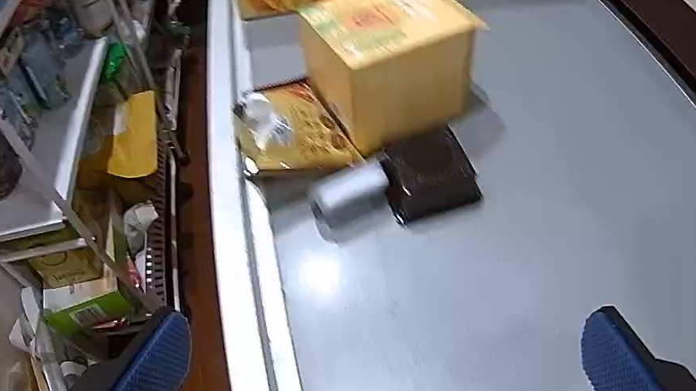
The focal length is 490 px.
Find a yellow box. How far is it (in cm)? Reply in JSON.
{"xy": [385, 49], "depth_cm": 26.7}
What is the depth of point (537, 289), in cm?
25.7
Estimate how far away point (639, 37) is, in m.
0.404
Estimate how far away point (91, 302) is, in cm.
65.9
